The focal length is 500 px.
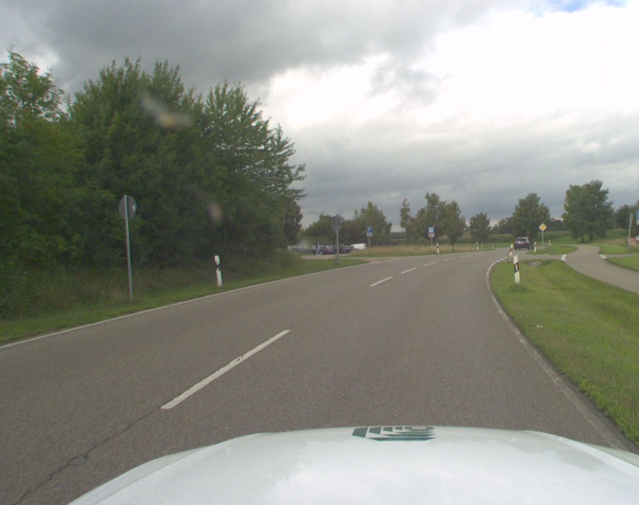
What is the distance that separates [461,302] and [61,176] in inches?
503

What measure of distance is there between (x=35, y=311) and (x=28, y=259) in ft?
11.7

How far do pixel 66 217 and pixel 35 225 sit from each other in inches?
55.5

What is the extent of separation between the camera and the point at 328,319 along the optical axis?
966 cm

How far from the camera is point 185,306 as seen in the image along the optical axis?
1204 centimetres

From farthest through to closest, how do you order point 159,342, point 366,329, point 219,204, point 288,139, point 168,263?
point 288,139, point 219,204, point 168,263, point 366,329, point 159,342

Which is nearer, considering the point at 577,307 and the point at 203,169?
the point at 577,307

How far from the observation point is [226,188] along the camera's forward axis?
2253 cm

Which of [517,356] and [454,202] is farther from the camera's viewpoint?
[454,202]

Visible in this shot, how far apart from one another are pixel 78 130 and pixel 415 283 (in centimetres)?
1264

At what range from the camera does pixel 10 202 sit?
42.7 feet

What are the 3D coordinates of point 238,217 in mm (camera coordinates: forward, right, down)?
(24385, -3649, -1680)

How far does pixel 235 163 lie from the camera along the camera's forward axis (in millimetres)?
24114

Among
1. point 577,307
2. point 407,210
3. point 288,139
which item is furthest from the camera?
point 407,210

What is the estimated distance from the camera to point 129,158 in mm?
17985

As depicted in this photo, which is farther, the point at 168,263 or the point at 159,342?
the point at 168,263

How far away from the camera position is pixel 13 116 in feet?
45.5

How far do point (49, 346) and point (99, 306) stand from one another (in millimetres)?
5389

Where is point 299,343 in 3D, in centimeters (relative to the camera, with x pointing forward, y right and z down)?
(757, -23, 132)

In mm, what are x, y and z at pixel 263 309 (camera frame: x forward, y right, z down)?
(11221, -1116, 1214)

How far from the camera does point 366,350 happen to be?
6.85m

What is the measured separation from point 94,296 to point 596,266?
22.3m

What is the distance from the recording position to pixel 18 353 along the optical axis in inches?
292
